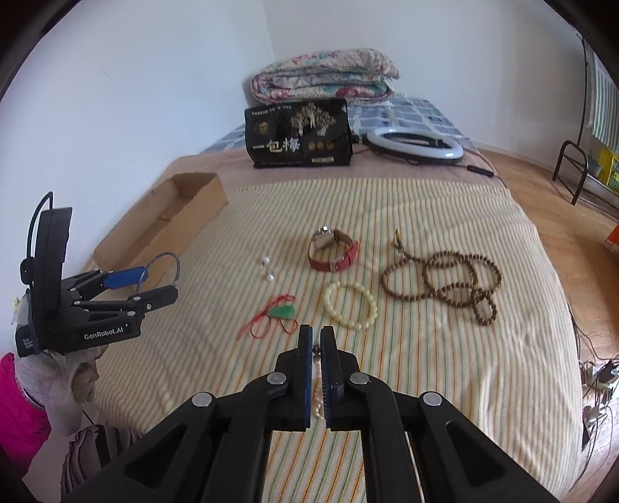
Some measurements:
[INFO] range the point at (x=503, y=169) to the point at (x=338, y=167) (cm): 138.2
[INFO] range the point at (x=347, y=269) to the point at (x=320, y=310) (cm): 6.3
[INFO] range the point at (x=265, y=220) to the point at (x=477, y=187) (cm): 40.5
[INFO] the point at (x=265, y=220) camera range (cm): 37.4
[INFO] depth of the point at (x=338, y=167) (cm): 47.1
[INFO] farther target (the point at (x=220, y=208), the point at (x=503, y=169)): point at (x=503, y=169)
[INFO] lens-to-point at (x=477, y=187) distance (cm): 36.2
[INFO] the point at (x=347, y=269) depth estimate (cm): 28.4
